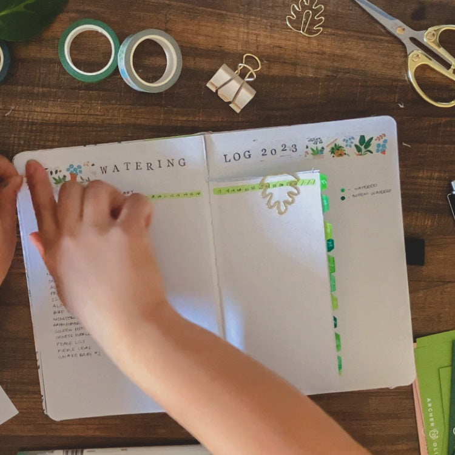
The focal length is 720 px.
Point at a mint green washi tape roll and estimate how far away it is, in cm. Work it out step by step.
Position in the image: (73, 35)
Edges: (82, 19), (93, 81)
Size in the image = √((93 − 82)² + (81 − 19)²) = 63 px
Real size ≈ 4.8 cm
Distance from the camera = focal length × real size / size in the image = 720 × 4.8 / 63 = 54.9 cm
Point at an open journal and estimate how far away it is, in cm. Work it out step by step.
Position in the image: (248, 256)
Edges: (30, 287), (403, 235)
Size in the image = √((403 − 30)² + (287 − 235)²) = 377 px
Real size ≈ 29.3 cm
Distance from the camera = focal length × real size / size in the image = 720 × 29.3 / 377 = 56.0 cm
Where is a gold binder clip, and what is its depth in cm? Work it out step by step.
Position in the image: (235, 84)
Edges: (222, 100), (256, 56)
Size in the image = √((256 − 222)² + (100 − 56)²) = 56 px
Real size ≈ 4.2 cm
Distance from the camera = focal length × real size / size in the image = 720 × 4.2 / 56 = 54.0 cm
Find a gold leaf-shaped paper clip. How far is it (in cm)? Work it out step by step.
Position in the image: (280, 203)
Edges: (262, 196), (299, 192)
Size in the image = √((299 − 262)² + (196 − 192)²) = 37 px
Real size ≈ 2.9 cm
Distance from the camera = focal length × real size / size in the image = 720 × 2.9 / 37 = 56.4 cm
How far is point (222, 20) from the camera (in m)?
0.545
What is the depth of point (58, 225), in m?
0.539
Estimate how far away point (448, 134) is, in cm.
55.9
